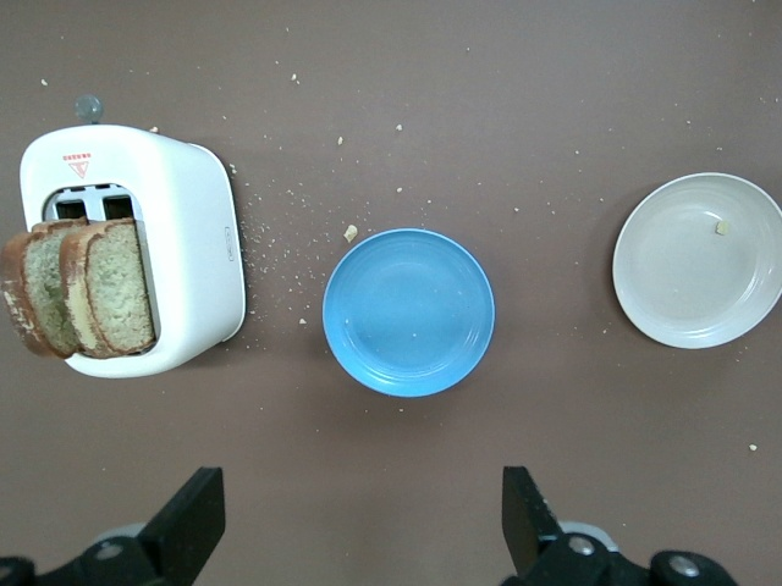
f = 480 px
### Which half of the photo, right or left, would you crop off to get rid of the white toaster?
left

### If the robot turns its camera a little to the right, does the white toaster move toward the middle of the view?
no

